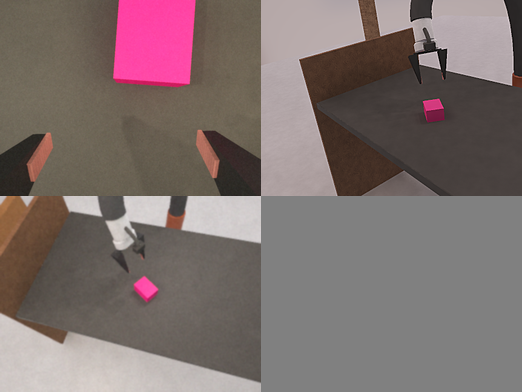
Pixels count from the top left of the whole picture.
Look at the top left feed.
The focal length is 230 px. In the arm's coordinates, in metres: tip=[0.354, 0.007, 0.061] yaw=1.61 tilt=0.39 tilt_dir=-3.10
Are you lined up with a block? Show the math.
Block: pixel (154, 42)
Going straight down, the gripper lands at: (126, 121)
Error right in the image ~ 0.022 m
Error up in the image ~ 0.063 m
Image right, in the arm's axes = (cos(yaw), sin(yaw)) = (cos(1.61), sin(1.61)) = (-0.039, 0.999)
Image up, in the arm's axes = (-sin(yaw), cos(yaw)) = (-0.999, -0.039)
Move = error right * image right + error up * image up = 0.022 * (-0.039, 0.999) + 0.063 * (-0.999, -0.039) = (-0.064, 0.020) m
Goal = tip + move = (0.354, 0.007) + (-0.064, 0.020) = (0.290, 0.027) m
Distance to move = sqrt((-0.064)**2 + 0.020**2) = 0.067 m
Lined up (within 0.02 m)? 0.067 >= 0.02, so no
